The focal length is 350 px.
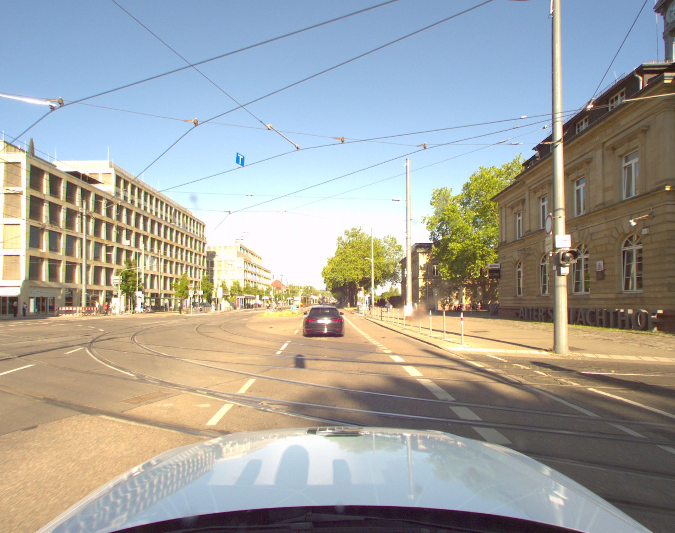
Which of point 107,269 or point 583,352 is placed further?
point 107,269

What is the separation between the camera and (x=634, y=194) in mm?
16644

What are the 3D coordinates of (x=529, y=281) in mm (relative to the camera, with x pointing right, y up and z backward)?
(13471, -1152, -24527)

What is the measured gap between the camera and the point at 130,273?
165ft

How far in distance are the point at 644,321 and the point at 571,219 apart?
7.28 m

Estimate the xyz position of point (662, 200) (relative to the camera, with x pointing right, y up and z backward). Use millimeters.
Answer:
(13389, 2624, -14850)

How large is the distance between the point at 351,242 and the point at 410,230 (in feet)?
159

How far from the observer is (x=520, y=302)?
26577mm

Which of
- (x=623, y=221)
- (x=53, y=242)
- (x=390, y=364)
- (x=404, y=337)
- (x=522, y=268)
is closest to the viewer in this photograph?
(x=390, y=364)

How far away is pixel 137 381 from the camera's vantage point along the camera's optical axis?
255 inches

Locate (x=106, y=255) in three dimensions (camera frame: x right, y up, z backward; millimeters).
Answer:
(-38038, 1691, -56401)

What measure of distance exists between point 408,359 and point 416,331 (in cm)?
919

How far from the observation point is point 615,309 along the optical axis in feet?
53.5

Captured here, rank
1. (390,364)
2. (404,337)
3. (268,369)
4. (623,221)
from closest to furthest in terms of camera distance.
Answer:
(268,369)
(390,364)
(404,337)
(623,221)

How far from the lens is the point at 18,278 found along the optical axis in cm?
4065

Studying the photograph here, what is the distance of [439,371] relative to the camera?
7.20m

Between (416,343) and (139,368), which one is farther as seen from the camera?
(416,343)

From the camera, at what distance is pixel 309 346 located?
11729 millimetres

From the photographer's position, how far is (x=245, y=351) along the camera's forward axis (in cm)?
1038

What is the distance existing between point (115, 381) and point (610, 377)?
956 centimetres

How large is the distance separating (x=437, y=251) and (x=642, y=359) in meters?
45.2

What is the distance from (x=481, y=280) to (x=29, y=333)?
56108 mm
